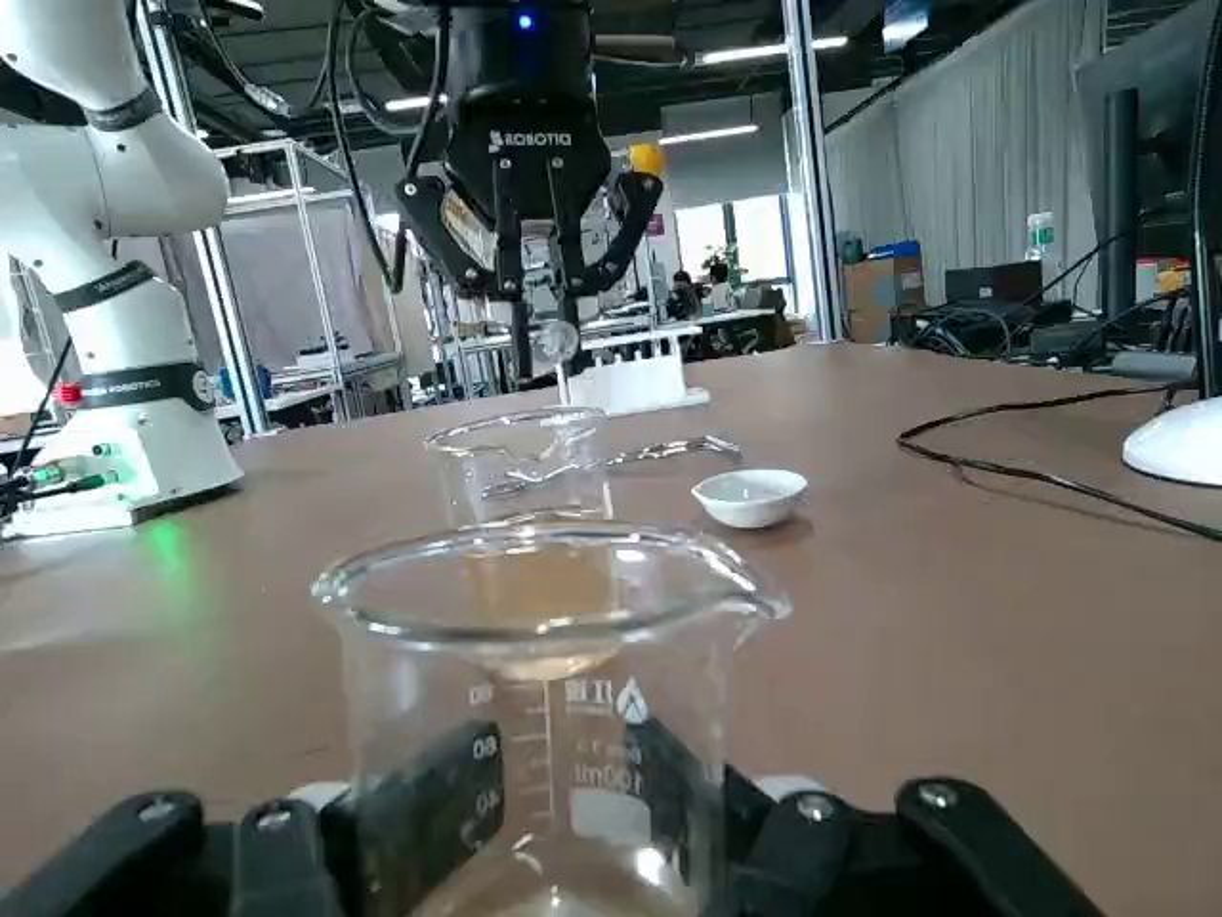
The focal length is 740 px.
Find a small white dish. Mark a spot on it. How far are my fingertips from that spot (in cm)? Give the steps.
Where the fingertips would meet: at (573, 721), depth ≈ 15.6 cm
Small white dish: at (757, 497), depth ≈ 45.1 cm
Ahead = object depth − fingertip depth = 45.1 − 15.6 = 29.5 cm
Right of the fingertips ≈ 9.6 cm
Down from the fingertips ≈ -3.3 cm
Straight-line distance = √(ahead² + right² + down²) = √(29.5² + 9.6² + (-3.3)²) = 31.2 cm
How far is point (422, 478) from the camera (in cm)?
75.3
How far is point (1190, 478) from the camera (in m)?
0.405
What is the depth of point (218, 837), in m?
0.099
